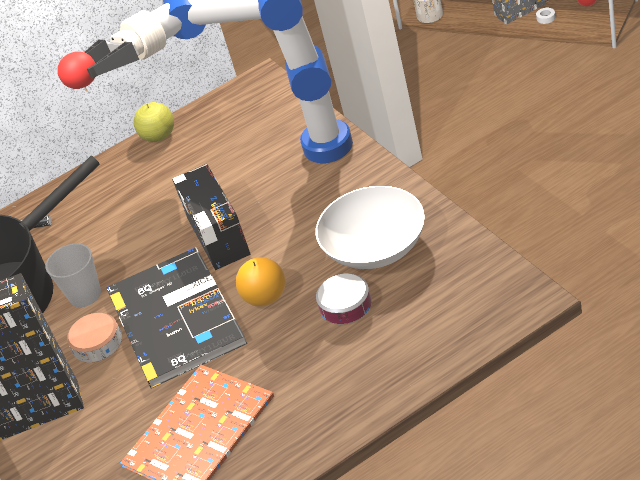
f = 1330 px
Estimate the camera's range to the bowl at pixel (370, 227). Don't use digits. Answer: two hundred twenty-four centimetres
The box at pixel (211, 216) — depth? Don't use digits. Answer: two hundred twenty centimetres
Depth-wise, which is further back, the spot at pixel (625, 134) or the spot at pixel (44, 362)? Answer: the spot at pixel (625, 134)
How much further from the lens than the spot at pixel (188, 471) is the spot at pixel (159, 63)? Don't use digits. Answer: ninety centimetres
